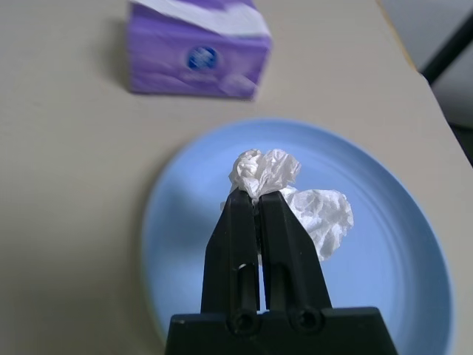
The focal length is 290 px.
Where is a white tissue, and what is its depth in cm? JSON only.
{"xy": [324, 212], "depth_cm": 13.1}
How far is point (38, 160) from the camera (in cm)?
19.2
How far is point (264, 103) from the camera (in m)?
0.297
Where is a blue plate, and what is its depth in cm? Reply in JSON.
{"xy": [388, 266], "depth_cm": 21.6}
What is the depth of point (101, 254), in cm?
17.1
